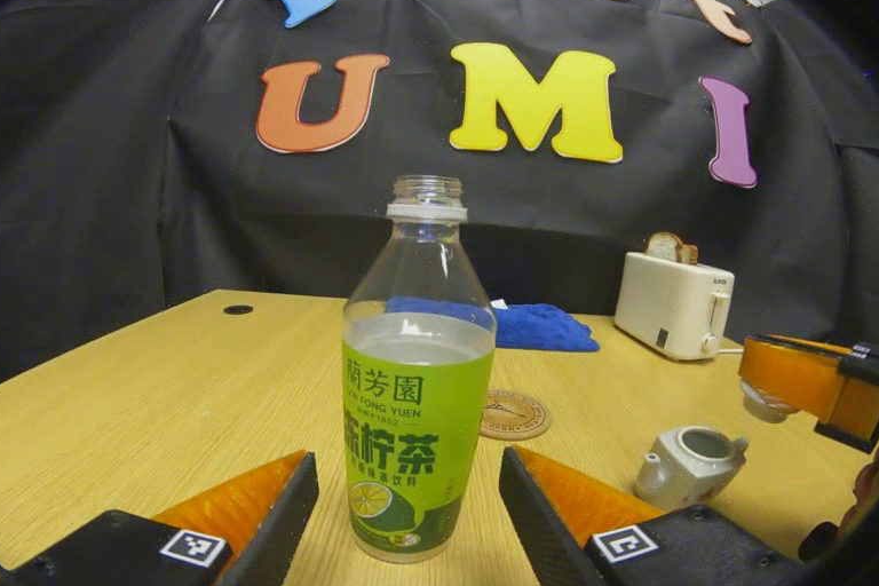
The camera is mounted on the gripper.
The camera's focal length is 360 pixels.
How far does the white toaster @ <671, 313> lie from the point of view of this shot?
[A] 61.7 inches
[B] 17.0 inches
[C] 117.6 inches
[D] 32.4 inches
B

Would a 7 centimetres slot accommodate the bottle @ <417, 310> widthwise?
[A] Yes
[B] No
A

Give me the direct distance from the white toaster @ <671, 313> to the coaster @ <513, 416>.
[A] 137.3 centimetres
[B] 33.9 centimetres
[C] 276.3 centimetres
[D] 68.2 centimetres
B

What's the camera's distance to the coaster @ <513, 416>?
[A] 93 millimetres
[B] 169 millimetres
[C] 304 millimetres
C

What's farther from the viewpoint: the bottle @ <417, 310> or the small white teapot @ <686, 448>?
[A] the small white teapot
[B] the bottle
A

